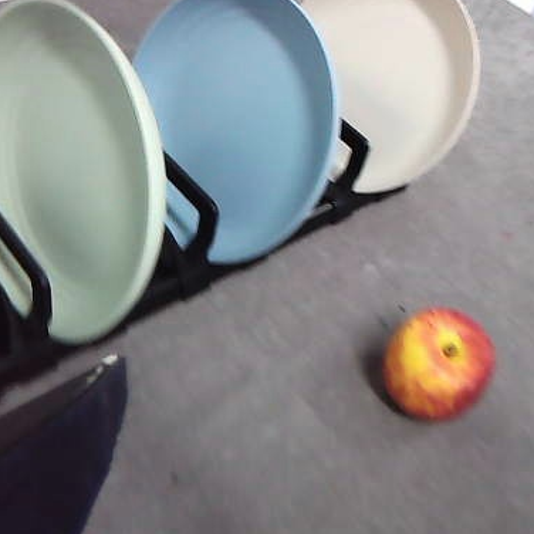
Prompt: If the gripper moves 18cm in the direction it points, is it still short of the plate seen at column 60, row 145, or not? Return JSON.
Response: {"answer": true}

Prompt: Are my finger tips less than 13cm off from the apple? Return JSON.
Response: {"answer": false}

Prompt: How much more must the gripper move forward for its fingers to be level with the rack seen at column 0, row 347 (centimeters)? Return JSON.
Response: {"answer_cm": 24.3}

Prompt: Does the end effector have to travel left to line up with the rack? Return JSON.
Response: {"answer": true}

